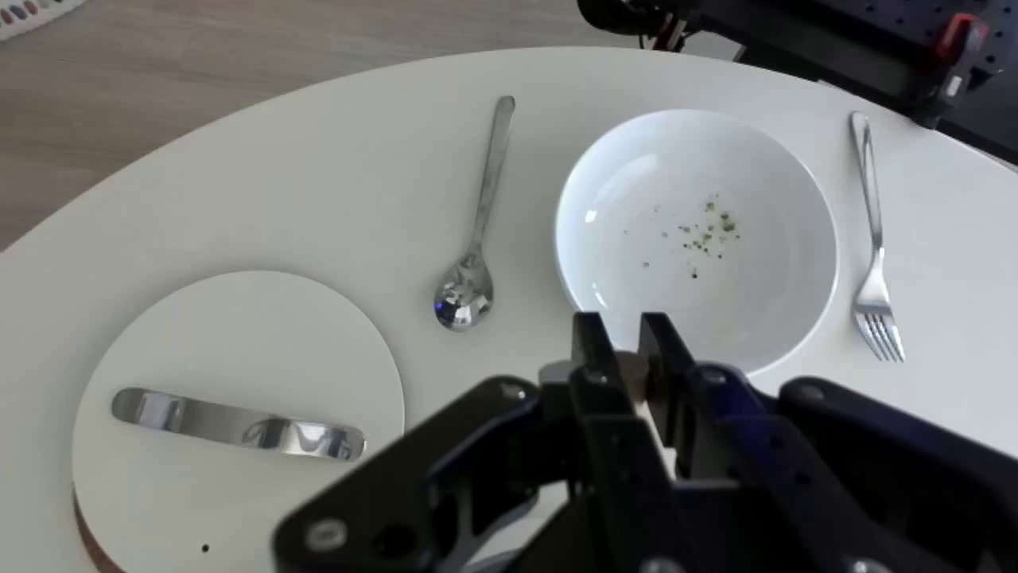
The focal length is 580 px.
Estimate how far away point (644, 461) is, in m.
0.092
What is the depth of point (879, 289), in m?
0.414
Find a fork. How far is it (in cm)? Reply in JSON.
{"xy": [871, 305], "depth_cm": 41.1}
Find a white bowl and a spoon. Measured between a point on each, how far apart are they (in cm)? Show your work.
White bowl: at (684, 169), depth: about 41.0 cm
Spoon: at (464, 295), depth: about 38.5 cm
Difference across the image: about 17.6 cm
Depth difference = 41.0 - 38.5 = 2.5 cm
Total distance = sqrt(difference across the image^2 + depth difference^2) = sqrt(17.6^2 + 2.5^2) = 17.8 cm
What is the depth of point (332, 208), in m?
0.419
